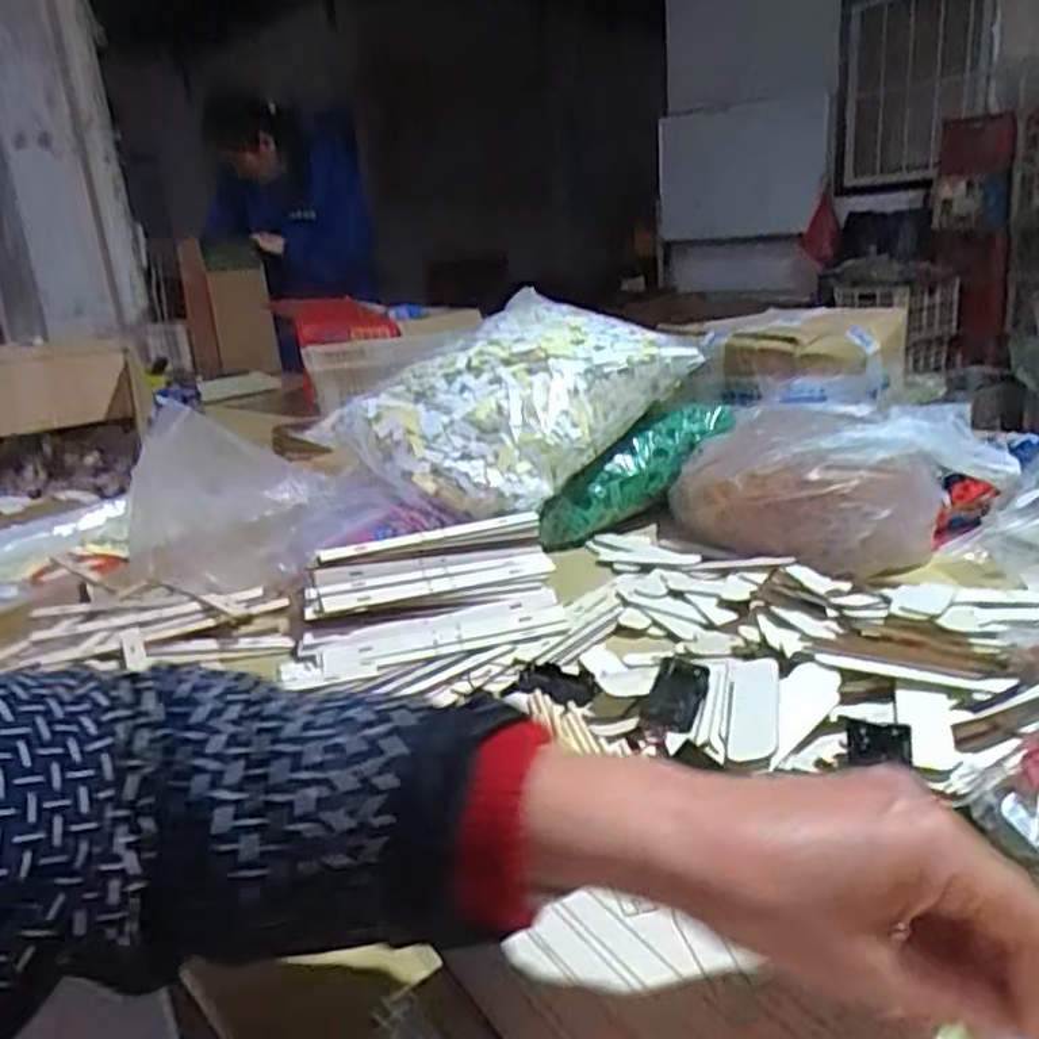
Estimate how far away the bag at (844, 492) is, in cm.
89.0
